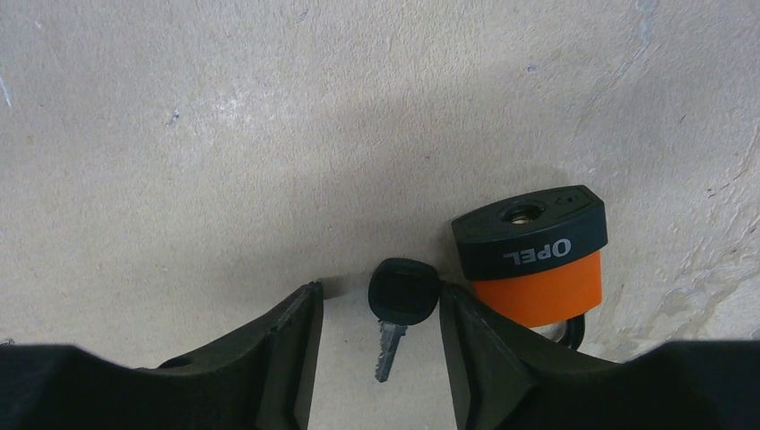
Which way is the padlock from the gripper, left or right?
[a] right
[b] left
a
Tell the distance of the fingers tips to the key at column 404, row 282.
[a] 2.1cm
[b] 1.0cm
[c] 9.7cm
[d] 4.5cm
b
